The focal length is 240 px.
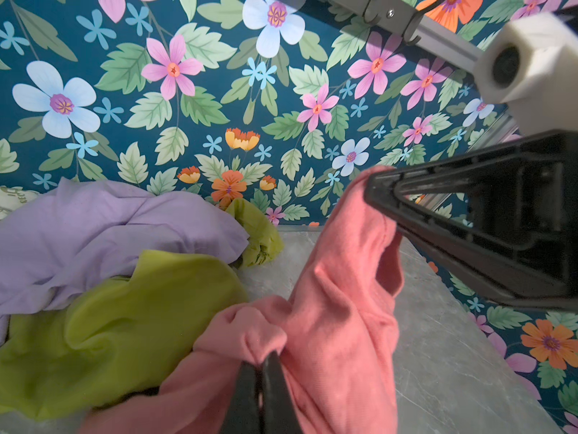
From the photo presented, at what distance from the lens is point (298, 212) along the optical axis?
59.5cm

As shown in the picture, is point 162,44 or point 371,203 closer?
point 371,203

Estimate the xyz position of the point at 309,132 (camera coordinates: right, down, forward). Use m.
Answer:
(0.035, -0.144, 0.450)

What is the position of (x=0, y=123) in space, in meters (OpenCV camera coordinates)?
(-0.368, -0.112, 0.270)

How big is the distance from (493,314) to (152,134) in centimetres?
84.8

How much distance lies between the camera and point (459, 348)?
55.6cm

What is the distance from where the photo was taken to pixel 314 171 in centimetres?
52.4

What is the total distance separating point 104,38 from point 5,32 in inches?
3.66

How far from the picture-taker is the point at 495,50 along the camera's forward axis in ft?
0.506

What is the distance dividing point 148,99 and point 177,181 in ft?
0.432

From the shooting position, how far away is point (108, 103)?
0.303 m

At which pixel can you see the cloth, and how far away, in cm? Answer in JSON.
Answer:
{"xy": [335, 319], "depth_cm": 10.9}

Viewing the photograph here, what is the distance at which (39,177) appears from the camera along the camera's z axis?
0.323 meters

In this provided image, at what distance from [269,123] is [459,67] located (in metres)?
0.359

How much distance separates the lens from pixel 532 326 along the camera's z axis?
0.597 m

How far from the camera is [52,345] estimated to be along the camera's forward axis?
0.214 meters

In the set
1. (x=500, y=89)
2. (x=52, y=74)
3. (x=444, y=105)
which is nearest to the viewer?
(x=500, y=89)

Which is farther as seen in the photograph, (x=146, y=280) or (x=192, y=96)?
(x=192, y=96)
